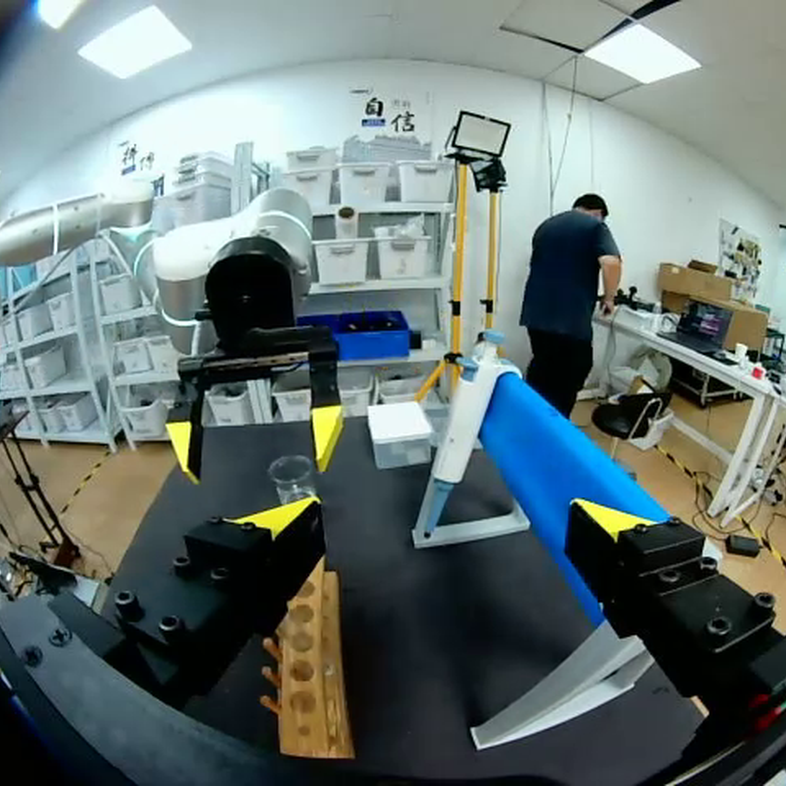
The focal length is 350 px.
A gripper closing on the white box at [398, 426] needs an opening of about 10.5 cm.
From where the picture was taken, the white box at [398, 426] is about 60.9 cm away.
